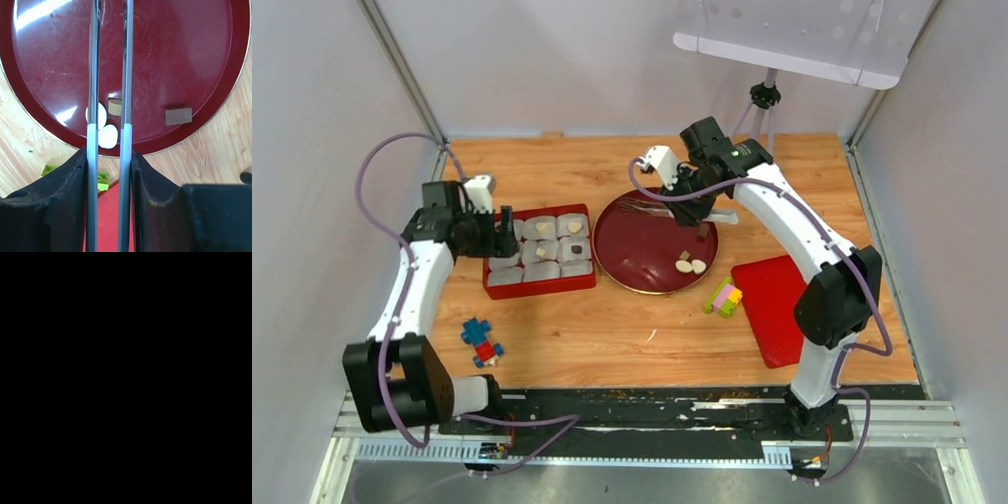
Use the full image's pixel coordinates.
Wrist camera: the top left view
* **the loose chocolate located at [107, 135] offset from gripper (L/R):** 10 mm to the left
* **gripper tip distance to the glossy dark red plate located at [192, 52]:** 212 mm
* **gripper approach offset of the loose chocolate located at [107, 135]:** 103 mm
